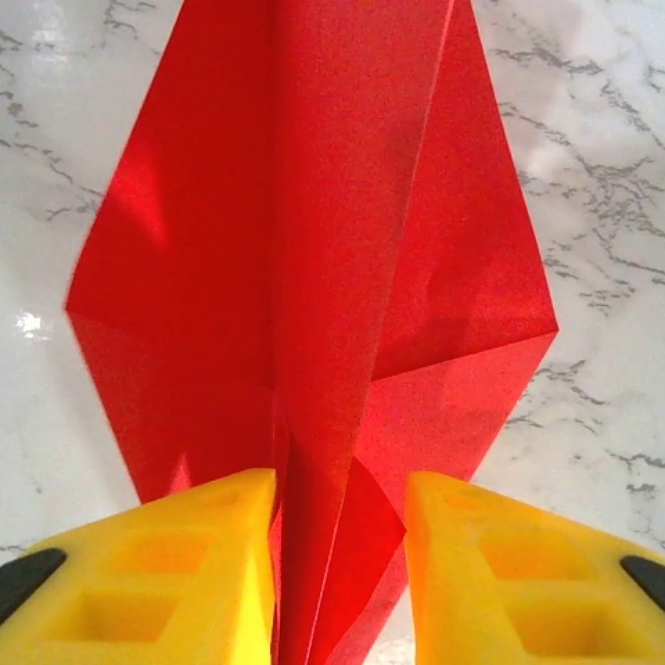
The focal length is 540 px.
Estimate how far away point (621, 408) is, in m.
0.125
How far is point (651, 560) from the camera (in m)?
0.062
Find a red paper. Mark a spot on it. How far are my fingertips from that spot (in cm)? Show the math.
Where the fingertips would meet: at (343, 499), depth ~ 9.5 cm
Red paper: at (309, 297), depth ~ 10.7 cm
Ahead = object depth - fingertip depth = 10.7 - 9.5 = 1.2 cm
Right of the fingertips ~ -0.6 cm
Down from the fingertips ~ -3.6 cm
Straight-line distance = sqrt(ahead**2 + right**2 + down**2) = sqrt(1.2**2 + (-0.6)**2 + (-3.6)**2) = 3.8 cm
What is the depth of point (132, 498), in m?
0.120
